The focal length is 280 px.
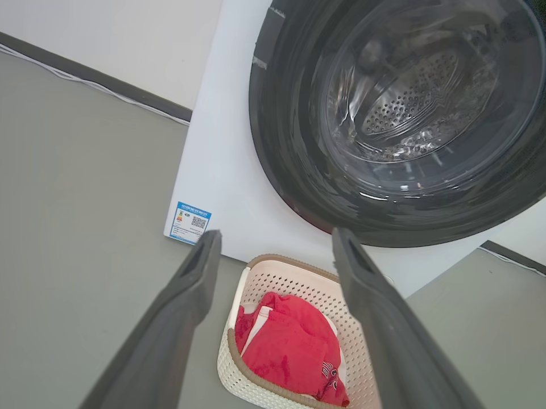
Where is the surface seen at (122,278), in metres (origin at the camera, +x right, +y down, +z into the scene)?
(-0.278, 0.137, 0.521)

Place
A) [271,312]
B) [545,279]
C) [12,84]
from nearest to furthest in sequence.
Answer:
[271,312]
[12,84]
[545,279]

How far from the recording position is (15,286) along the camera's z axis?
0.448m

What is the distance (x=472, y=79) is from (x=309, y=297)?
45.1cm

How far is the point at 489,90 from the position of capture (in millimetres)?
379

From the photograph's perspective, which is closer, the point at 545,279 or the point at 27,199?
the point at 27,199

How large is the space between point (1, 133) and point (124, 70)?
340mm

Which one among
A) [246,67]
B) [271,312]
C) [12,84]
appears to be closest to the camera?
[246,67]

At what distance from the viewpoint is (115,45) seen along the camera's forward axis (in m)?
0.750

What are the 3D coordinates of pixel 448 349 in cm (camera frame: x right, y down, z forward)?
(45.4, 37.6, 70.9)

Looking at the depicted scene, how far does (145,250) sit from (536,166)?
0.685 meters

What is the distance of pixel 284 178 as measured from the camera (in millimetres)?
445

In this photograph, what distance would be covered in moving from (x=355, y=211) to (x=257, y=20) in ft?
1.043

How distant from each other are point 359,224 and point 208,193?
27.6cm

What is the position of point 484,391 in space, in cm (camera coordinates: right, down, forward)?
(51.6, 45.7, 65.5)

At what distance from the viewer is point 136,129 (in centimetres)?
81.7

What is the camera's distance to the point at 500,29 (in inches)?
12.79

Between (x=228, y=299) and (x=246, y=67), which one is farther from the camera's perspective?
(x=228, y=299)

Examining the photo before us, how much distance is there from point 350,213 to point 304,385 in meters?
0.284

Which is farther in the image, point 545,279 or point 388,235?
point 545,279

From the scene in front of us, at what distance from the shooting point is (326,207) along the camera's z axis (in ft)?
1.546

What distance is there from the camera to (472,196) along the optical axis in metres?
0.428

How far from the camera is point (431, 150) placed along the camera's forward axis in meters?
0.439
